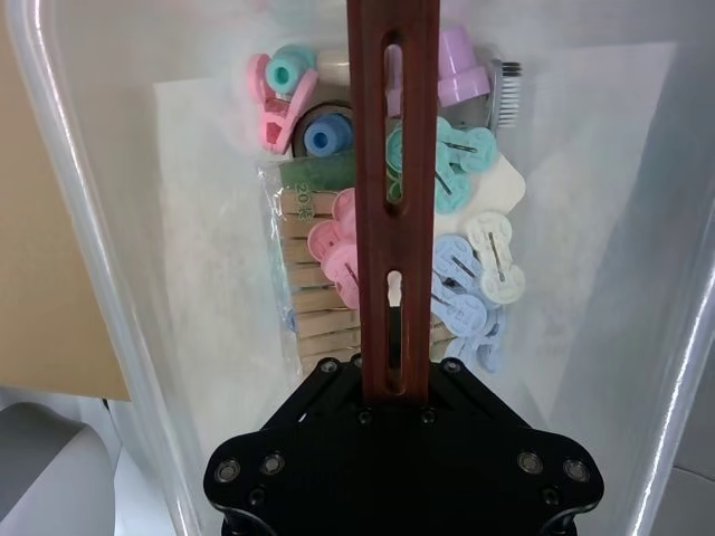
1. Could you estimate how far pixel (86, 289) is from the camera (m)?
0.370 meters
2. Could you estimate how far pixel (416, 480) is from the camera (m)?
0.105 meters
3. Could you estimate how far pixel (354, 481) is from the camera (m)?
0.105 meters
4. Could you estimate how far pixel (255, 450) is from the camera (m)?
0.113 meters
